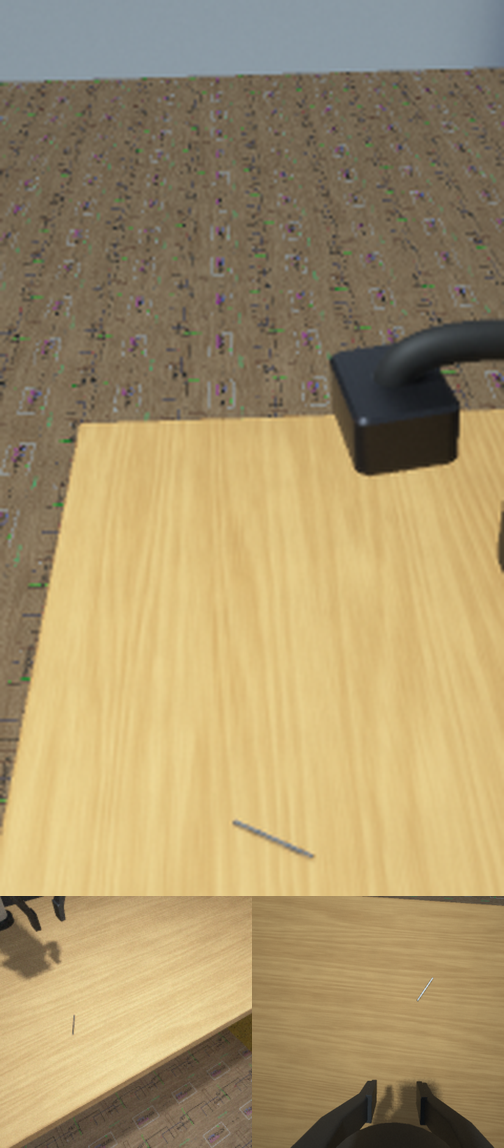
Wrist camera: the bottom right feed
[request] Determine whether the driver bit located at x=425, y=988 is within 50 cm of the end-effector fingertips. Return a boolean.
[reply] true
